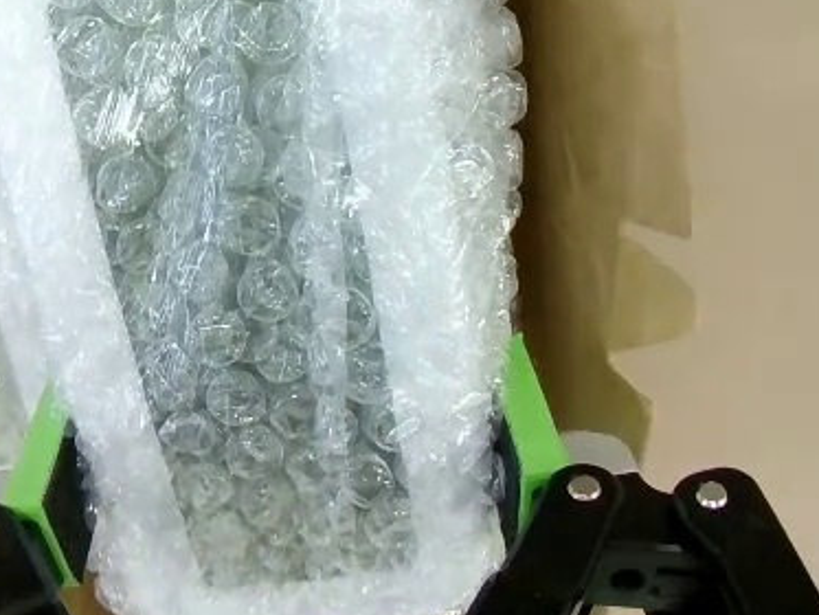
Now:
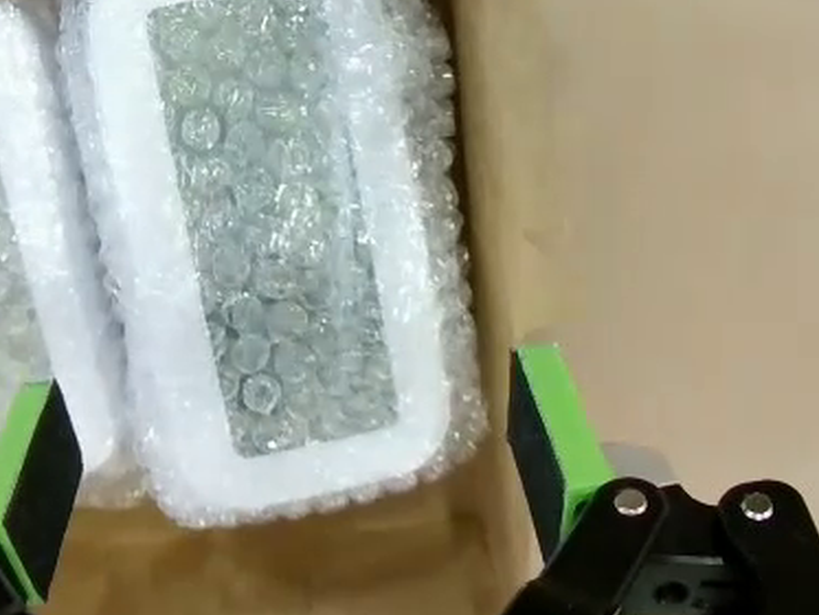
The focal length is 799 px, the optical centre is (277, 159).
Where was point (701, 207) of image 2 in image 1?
[783, 189]
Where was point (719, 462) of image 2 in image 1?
[777, 471]
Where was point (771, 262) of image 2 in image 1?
out of view
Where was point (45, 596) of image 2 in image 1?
on the gripper
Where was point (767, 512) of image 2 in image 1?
on the gripper
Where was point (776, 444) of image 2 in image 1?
out of view
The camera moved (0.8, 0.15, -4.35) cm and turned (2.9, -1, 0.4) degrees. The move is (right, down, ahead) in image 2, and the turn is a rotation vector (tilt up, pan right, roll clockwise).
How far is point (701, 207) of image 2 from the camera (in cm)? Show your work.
In image 1: (783, 189)
Lens distortion: too large to triangulate
Estimated depth ≈ 23.2 cm
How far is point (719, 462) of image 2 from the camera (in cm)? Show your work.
In image 1: (777, 471)
Lens distortion: too large to triangulate
Estimated depth ≈ 25.3 cm
